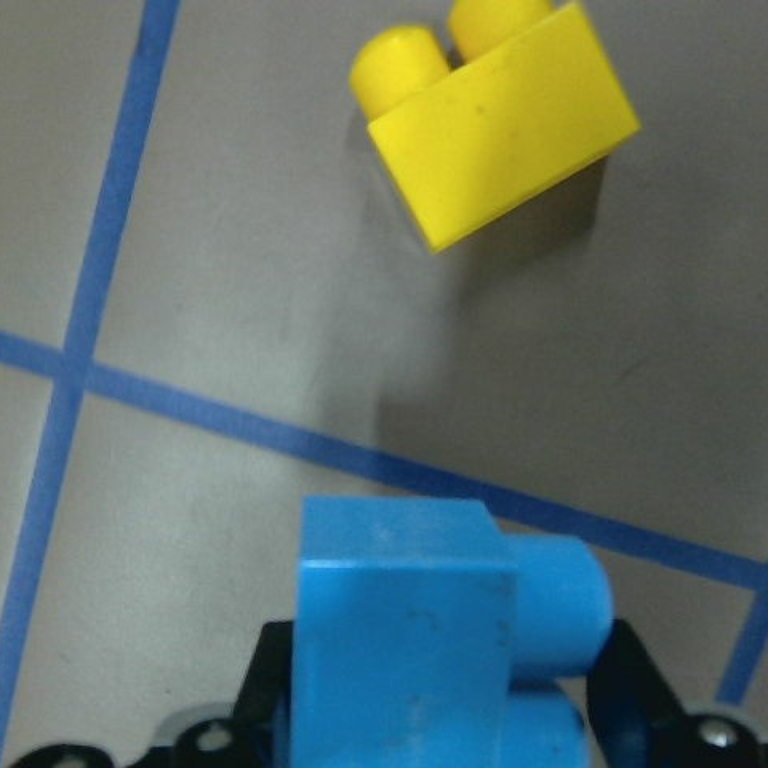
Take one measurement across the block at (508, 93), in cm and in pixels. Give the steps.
True size ≈ 6.4 cm
Edge pixels: (382, 156), (601, 47)
Size in pixels = √((601 - 382)² + (156 - 47)²) = 245 px
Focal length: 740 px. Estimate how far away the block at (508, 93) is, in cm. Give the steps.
Depth = focal length × true size / size in pixels = 740 × 6.4 / 245 = 19.3 cm
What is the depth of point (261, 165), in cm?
22.8
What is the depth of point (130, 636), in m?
0.249
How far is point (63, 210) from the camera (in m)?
0.230
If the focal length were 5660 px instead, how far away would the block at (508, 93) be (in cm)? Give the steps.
Depth = focal length × true size / size in pixels = 5660 × 6.4 / 245 = 147.9 cm
